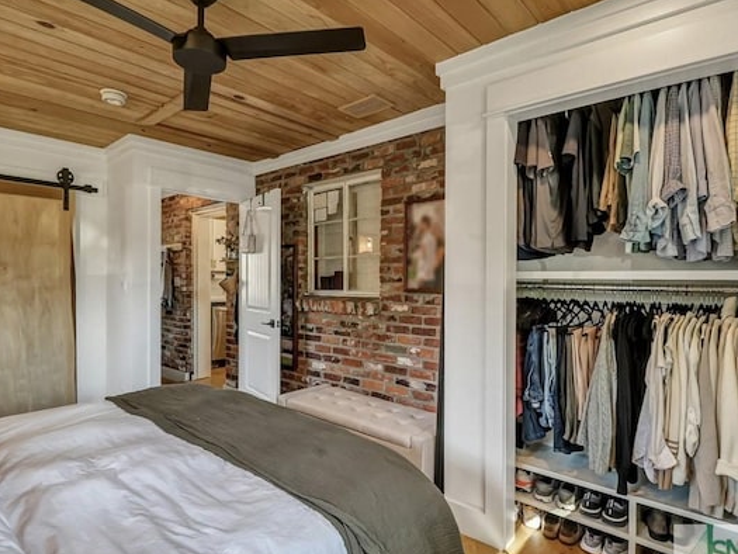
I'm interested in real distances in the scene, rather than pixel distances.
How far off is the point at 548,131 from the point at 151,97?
232 centimetres

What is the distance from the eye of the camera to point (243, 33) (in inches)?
80.3

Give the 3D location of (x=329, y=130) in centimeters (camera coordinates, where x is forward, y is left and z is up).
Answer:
(336, 30, 110)

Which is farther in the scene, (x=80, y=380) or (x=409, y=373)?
(x=80, y=380)

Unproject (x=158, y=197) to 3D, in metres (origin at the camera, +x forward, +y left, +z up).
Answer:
(3.55, 1.68, 0.63)

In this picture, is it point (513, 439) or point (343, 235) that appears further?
point (343, 235)

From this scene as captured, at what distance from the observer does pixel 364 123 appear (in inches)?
127

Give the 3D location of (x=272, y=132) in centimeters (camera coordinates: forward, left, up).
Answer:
(341, 74, 110)

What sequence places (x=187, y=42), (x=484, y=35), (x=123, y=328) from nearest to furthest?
(x=187, y=42) < (x=484, y=35) < (x=123, y=328)

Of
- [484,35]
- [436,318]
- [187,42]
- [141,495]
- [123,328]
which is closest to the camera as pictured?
[141,495]

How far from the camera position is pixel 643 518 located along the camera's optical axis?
2091 millimetres

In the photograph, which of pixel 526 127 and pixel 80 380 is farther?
pixel 80 380

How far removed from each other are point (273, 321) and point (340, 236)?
0.91 m

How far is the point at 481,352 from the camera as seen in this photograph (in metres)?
2.17

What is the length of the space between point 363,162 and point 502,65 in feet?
4.91

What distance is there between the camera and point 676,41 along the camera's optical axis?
1652 millimetres

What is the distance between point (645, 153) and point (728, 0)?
549 millimetres

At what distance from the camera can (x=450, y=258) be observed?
7.51ft

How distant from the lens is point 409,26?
77.1 inches

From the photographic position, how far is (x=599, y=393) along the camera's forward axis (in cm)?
205

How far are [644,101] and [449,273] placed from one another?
3.67 feet

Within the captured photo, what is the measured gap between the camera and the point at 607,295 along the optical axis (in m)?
2.33

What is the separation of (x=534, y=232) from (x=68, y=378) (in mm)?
3572
